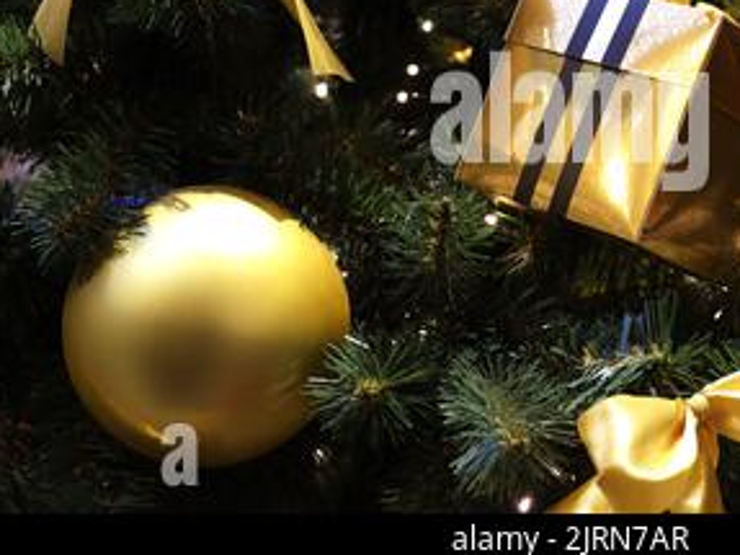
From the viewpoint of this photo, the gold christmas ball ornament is 69.6 cm away.
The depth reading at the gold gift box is 71.6 cm.
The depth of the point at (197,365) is 69.7 cm.
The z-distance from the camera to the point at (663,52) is 72.0 cm.
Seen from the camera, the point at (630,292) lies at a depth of 78.0 cm.
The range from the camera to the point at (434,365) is 72.5 cm.
